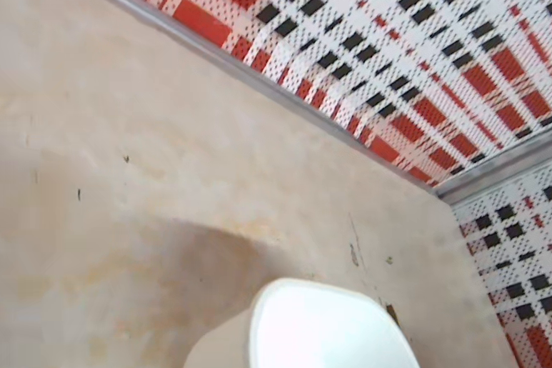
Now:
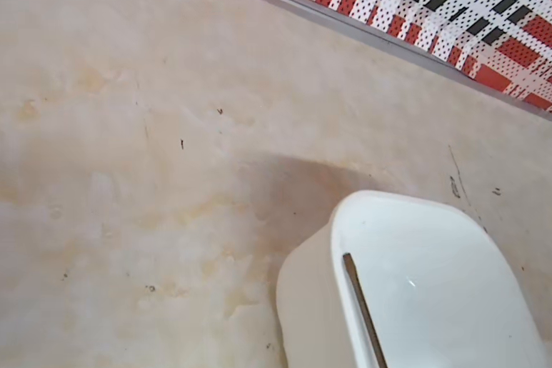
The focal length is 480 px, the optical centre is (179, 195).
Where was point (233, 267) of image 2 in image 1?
[128, 346]
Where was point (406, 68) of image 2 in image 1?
[312, 131]
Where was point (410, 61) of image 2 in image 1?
[315, 124]
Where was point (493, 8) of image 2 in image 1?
[390, 85]
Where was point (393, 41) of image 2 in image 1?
[300, 102]
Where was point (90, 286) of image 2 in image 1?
out of view
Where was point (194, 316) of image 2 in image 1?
out of view
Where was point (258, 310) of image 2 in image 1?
out of view
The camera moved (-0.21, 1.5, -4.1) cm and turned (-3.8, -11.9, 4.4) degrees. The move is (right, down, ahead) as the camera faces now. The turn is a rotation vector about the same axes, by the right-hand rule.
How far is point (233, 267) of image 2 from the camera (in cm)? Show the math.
In image 1: (128, 346)
Lens distortion: small, but non-square pixels can throw off triangulation
Depth by eye ~ 29.0 cm
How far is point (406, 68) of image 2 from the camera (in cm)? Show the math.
In image 1: (312, 131)
Lens distortion: small, but non-square pixels can throw off triangulation
Depth by eye ~ 53.9 cm
